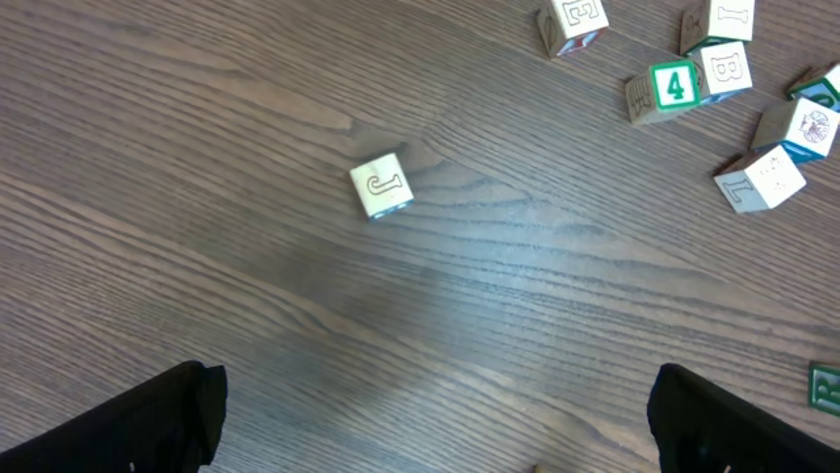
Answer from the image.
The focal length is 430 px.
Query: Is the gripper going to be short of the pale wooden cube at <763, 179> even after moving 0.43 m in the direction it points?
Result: no
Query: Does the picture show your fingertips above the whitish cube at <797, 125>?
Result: no
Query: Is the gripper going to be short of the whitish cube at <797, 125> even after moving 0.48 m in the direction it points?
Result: no
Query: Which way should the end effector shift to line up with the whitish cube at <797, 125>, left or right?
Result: right
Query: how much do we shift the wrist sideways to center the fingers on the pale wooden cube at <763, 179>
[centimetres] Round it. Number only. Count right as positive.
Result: 22
